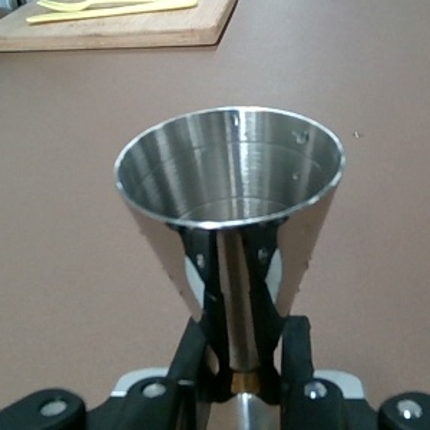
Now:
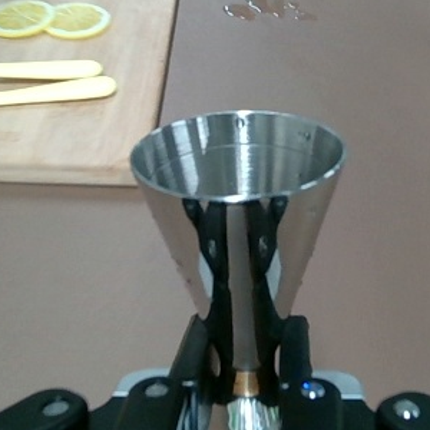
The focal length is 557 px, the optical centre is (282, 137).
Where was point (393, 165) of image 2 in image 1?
[400, 31]
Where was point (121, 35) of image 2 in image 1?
out of view
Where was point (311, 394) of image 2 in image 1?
on the gripper
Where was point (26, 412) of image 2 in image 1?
on the gripper
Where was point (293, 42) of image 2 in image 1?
out of view
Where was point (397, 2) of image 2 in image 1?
out of view
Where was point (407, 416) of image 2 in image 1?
on the gripper
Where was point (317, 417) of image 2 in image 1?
on the gripper
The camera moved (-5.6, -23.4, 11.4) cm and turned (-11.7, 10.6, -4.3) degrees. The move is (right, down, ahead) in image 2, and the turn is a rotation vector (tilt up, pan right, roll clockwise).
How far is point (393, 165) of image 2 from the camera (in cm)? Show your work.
In image 1: (400, 31)
Lens distortion: small
With the camera's turn undone = (400, 31) rotated by (11.7, -10.6, 4.3) degrees = (311, -84)
Disparity in y = -84 − 165 = -249 px
Pixels from centre = -84 − 137 = -221 px
Depth = (focal length × move down − pixels from centre × move ahead) ÷ disparity = (557 × (-23.4) − (-221) × 11.4) ÷ (-249) = (-13033.8 − (-2519.4)) ÷ (-249) = -10514.4 ÷ (-249) = 42.2 cm
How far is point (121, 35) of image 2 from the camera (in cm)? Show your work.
In image 1: out of view, so can't triangulate
Depth ≈ 48.0 cm
